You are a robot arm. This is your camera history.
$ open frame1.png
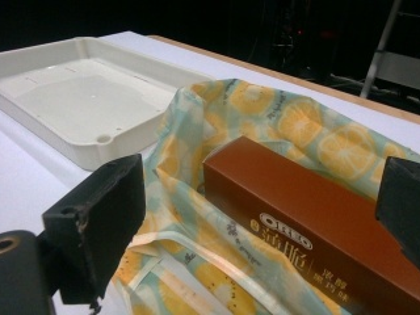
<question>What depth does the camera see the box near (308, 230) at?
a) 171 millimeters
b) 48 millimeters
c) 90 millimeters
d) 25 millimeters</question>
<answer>a) 171 millimeters</answer>
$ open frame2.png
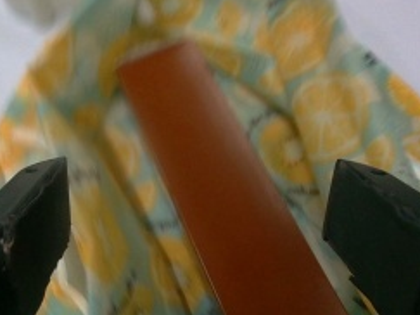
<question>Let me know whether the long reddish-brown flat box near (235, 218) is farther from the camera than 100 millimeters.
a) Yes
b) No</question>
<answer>a) Yes</answer>
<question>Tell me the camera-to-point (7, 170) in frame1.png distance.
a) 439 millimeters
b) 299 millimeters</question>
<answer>b) 299 millimeters</answer>
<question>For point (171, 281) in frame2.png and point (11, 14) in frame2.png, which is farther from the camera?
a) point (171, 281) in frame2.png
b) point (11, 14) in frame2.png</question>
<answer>b) point (11, 14) in frame2.png</answer>
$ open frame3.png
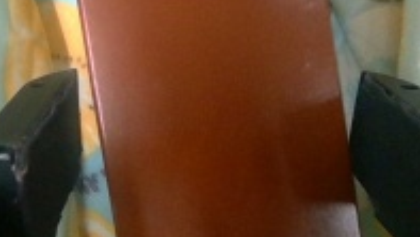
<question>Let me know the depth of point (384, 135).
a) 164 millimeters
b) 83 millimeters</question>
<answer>b) 83 millimeters</answer>
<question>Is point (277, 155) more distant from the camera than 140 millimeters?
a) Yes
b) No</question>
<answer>b) No</answer>
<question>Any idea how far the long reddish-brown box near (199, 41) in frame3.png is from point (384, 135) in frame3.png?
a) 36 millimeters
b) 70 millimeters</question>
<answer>a) 36 millimeters</answer>
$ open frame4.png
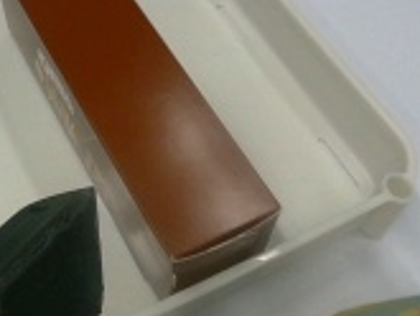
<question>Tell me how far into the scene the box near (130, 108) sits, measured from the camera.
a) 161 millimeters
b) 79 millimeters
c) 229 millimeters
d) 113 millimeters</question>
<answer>c) 229 millimeters</answer>
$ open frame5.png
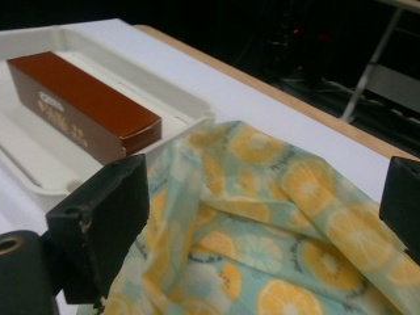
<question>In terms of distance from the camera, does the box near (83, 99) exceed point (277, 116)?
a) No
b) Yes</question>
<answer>a) No</answer>
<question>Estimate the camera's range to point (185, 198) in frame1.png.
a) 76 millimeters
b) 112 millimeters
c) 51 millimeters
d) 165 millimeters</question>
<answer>d) 165 millimeters</answer>
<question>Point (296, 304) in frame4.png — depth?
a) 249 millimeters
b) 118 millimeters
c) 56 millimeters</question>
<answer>a) 249 millimeters</answer>
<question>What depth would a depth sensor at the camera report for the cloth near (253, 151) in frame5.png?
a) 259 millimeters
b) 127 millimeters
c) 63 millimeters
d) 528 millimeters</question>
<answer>a) 259 millimeters</answer>
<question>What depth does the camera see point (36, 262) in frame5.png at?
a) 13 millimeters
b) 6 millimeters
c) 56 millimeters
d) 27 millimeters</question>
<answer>c) 56 millimeters</answer>
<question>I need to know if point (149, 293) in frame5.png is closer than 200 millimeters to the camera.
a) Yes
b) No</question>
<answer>a) Yes</answer>
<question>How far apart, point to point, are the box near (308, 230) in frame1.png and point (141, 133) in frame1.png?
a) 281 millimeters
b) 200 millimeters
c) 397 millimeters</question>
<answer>b) 200 millimeters</answer>
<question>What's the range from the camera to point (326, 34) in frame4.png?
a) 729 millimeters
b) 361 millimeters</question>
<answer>b) 361 millimeters</answer>
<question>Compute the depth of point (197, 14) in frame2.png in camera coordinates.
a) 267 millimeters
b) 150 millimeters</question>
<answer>a) 267 millimeters</answer>
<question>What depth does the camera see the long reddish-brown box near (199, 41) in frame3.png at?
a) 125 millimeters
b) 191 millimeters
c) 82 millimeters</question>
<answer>c) 82 millimeters</answer>
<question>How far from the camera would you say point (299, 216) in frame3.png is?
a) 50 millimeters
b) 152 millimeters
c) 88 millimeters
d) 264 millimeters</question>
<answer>c) 88 millimeters</answer>
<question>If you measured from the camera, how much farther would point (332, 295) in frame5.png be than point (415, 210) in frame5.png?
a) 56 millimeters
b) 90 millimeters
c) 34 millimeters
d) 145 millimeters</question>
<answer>d) 145 millimeters</answer>
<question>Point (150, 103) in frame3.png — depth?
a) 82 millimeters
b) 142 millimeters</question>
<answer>a) 82 millimeters</answer>
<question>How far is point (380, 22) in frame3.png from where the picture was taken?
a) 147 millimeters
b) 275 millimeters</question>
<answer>a) 147 millimeters</answer>
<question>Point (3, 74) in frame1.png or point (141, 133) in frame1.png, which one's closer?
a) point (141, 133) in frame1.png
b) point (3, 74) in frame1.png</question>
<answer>a) point (141, 133) in frame1.png</answer>
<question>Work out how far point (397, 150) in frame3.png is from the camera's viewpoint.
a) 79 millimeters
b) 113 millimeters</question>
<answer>a) 79 millimeters</answer>
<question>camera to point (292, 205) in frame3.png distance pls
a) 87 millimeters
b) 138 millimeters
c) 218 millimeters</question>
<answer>a) 87 millimeters</answer>
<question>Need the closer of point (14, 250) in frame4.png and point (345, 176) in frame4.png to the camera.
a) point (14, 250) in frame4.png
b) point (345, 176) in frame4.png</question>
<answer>a) point (14, 250) in frame4.png</answer>
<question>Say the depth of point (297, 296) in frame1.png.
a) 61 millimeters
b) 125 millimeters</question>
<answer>b) 125 millimeters</answer>
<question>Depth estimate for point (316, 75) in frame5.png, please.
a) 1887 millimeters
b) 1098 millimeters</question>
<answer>a) 1887 millimeters</answer>
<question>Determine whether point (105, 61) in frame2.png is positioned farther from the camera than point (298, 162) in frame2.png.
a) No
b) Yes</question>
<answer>a) No</answer>
